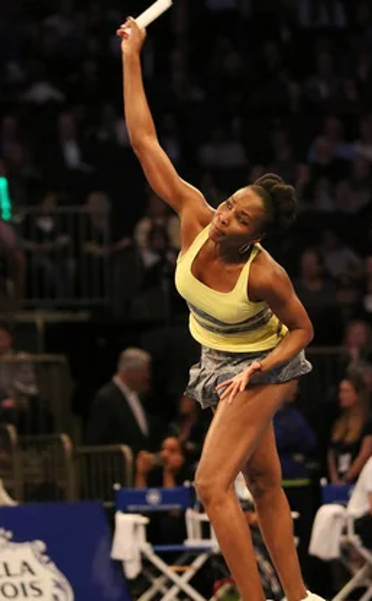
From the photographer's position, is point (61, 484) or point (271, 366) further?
point (61, 484)

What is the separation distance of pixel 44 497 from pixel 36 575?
219cm

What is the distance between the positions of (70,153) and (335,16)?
206 inches

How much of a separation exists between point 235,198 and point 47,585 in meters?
6.21

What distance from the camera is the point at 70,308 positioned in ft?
64.7

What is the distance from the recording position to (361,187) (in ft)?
72.6

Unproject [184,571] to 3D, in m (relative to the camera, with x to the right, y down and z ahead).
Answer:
(-0.01, 2.07, 14.97)

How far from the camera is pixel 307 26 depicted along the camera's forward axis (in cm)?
2505

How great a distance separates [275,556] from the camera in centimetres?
936

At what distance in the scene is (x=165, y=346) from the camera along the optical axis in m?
18.5

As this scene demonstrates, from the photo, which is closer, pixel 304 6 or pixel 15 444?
pixel 15 444

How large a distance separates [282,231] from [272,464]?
38.1 feet

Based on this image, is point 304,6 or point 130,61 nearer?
point 130,61

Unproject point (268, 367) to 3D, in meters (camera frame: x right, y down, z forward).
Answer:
(0.38, 0.31, 8.99)

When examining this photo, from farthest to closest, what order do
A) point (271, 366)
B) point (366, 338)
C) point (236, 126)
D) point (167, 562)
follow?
1. point (236, 126)
2. point (366, 338)
3. point (167, 562)
4. point (271, 366)

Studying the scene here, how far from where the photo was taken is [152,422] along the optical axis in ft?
54.5

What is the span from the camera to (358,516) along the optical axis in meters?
15.0

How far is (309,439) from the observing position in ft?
52.3

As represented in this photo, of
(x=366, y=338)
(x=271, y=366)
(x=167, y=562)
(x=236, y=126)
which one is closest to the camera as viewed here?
(x=271, y=366)

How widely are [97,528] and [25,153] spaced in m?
7.71

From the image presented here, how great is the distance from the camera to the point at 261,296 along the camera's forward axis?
8.98m

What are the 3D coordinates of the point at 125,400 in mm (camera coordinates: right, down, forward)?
(-510, 844, 16476)

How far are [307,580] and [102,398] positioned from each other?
2.43m
